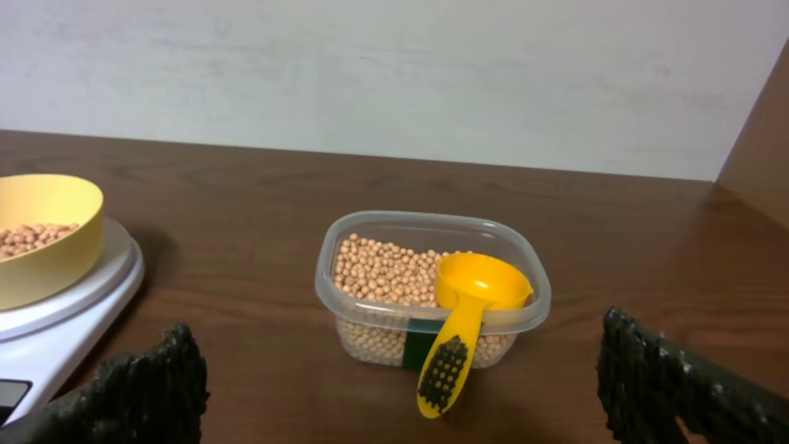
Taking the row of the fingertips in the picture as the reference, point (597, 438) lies below it.
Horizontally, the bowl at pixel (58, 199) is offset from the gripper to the left.
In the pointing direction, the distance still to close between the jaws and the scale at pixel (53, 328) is 139 mm.
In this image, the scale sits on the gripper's left.
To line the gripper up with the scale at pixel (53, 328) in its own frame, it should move 228 mm to the left and 106 mm down.
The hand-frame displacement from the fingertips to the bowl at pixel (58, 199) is 265 mm to the left, 44 mm down and 219 mm forward.
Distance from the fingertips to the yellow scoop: 215 mm.
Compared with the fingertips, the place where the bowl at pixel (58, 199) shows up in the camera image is higher.
